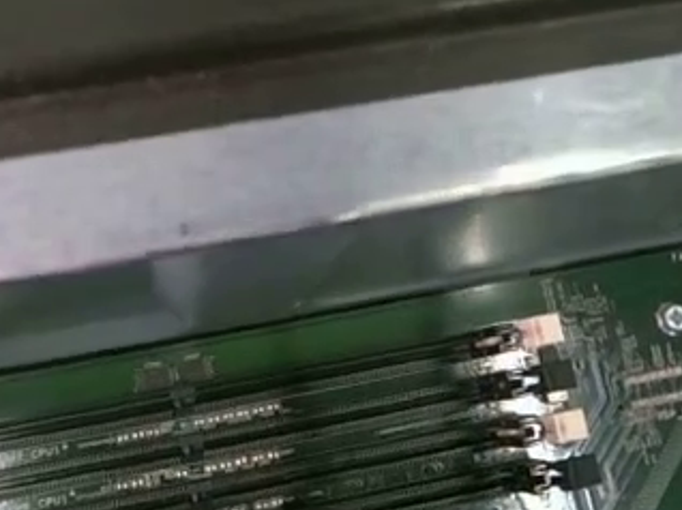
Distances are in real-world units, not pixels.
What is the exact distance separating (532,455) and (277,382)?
60 mm

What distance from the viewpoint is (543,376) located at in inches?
7.49

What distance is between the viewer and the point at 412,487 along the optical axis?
19.4 cm

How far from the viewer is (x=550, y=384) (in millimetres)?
190

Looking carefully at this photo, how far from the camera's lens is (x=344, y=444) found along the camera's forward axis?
0.193 meters

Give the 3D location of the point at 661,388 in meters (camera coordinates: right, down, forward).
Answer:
(0.076, 0.032, 0.210)

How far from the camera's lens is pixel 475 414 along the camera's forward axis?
0.198 m

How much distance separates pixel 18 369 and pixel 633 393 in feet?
0.469

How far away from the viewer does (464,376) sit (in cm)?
19.9

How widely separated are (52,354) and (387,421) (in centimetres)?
7.6

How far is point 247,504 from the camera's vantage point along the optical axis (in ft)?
0.614

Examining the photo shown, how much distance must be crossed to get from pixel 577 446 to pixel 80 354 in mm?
113

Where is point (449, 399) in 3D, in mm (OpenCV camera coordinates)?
(24, 33, 198)

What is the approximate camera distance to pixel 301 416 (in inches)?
7.58

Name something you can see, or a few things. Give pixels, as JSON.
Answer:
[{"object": "case wall", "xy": [217, 213]}]
